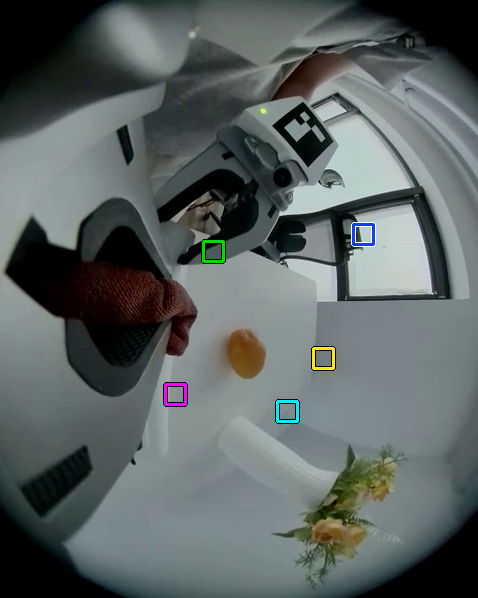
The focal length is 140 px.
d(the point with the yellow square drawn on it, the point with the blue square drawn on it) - 119 cm.
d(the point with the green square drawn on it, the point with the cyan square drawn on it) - 58 cm.
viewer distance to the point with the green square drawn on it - 13 cm.
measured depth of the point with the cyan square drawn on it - 42 cm.
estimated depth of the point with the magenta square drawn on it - 19 cm.
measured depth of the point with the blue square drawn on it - 102 cm.
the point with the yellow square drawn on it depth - 93 cm.
